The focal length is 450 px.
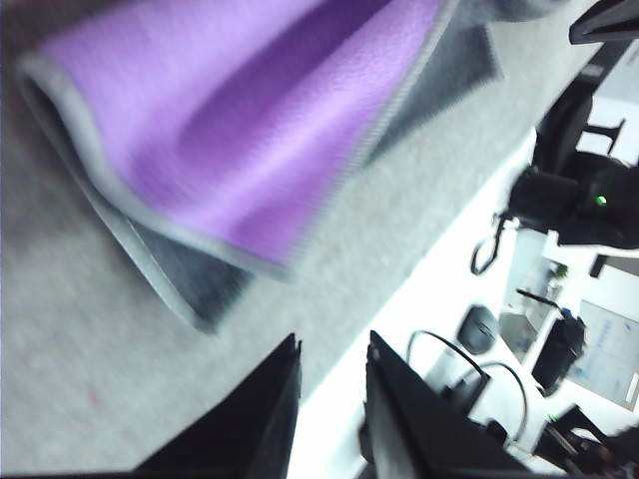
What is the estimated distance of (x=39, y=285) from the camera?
13.0 centimetres

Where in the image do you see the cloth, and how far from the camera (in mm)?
[241, 120], 147 mm

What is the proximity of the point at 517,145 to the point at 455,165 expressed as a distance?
0.533ft

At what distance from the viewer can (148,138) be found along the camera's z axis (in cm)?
12.2

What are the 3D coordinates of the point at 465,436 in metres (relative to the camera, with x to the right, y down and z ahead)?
(0.023, 0.034, 0.077)

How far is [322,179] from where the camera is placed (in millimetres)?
178

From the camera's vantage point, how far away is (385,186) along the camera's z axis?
0.925 ft

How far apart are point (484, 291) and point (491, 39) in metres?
0.38

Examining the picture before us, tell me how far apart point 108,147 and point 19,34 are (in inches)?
1.21

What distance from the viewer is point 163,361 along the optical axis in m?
0.18

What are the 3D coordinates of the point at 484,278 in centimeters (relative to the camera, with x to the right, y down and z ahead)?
(19.5, 5.2, 58.2)

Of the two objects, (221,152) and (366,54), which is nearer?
(221,152)

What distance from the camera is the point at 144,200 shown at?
0.13 metres

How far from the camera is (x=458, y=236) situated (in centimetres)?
43.4

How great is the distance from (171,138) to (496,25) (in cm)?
28.4

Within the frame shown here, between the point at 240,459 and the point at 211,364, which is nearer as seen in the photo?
the point at 240,459

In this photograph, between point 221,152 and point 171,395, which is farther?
point 171,395

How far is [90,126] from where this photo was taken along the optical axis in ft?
0.35
